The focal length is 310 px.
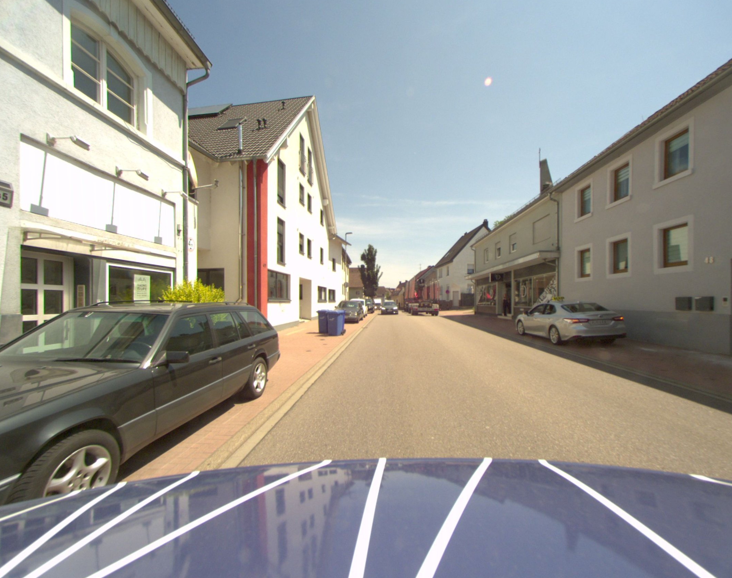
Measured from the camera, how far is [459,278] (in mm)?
43232

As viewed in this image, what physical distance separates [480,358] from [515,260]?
37.5 ft

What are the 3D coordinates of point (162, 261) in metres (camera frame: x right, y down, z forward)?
(-4.66, -0.63, 7.53)

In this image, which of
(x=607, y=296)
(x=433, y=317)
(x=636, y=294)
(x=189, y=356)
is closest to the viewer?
(x=189, y=356)

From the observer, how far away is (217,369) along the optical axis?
384cm

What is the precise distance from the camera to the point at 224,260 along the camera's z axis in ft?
44.3

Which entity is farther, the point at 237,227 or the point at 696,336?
the point at 237,227

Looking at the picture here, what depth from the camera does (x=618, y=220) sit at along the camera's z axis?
35.8 feet

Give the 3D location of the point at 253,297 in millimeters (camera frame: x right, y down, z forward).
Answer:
(-4599, 358, 13224)

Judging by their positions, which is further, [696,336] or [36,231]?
[696,336]

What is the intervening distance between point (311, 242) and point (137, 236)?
46.3 feet

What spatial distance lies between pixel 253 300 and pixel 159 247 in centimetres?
587

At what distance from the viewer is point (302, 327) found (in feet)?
57.6

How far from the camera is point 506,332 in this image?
590 inches

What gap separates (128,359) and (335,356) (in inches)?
227

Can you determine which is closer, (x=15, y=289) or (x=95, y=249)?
(x=15, y=289)

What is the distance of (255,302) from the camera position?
514 inches

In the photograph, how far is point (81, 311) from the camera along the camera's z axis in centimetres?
574

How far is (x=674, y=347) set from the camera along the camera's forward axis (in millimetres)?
8566

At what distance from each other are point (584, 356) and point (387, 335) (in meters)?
7.58

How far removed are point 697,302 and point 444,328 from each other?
10193 mm

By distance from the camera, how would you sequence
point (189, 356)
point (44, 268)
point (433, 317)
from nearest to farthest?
point (189, 356)
point (44, 268)
point (433, 317)

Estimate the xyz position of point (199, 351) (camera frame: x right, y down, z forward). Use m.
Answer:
(-1.91, 0.73, 3.69)
